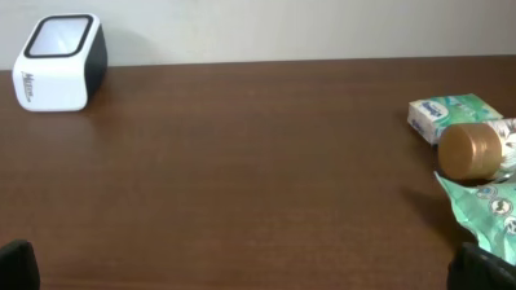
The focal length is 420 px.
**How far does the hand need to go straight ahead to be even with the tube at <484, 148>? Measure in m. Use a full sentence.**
The axial distance from the jaws to the tube at <484, 148> is 0.223 m.

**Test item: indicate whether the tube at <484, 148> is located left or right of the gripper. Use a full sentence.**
Relative to the end effector, the tube at <484, 148> falls on the right.

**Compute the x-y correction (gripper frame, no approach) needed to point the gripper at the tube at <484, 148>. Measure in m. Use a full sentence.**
The in-plane displacement from the gripper axis to the tube at <484, 148> amounts to 0.195 m to the right and 0.097 m down.

